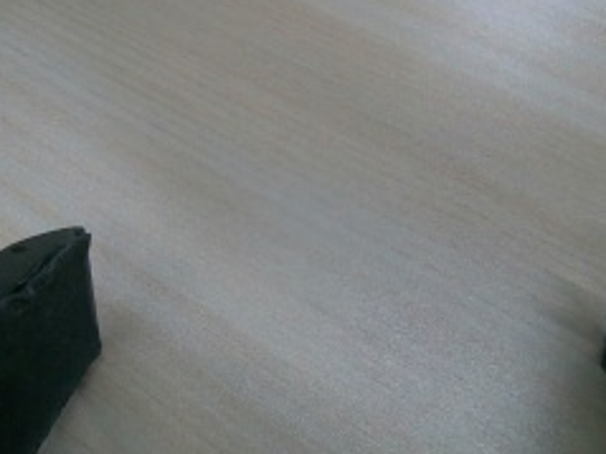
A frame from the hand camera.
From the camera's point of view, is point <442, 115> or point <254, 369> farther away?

point <442, 115>

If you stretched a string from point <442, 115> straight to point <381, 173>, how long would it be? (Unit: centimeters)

about 2.1cm

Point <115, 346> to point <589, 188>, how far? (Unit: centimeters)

about 10.0cm

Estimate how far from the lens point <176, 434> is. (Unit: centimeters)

about 9.4cm

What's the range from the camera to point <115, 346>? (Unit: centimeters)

about 10.0cm

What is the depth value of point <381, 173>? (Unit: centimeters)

about 11.6cm

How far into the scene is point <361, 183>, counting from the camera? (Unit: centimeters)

about 11.5cm

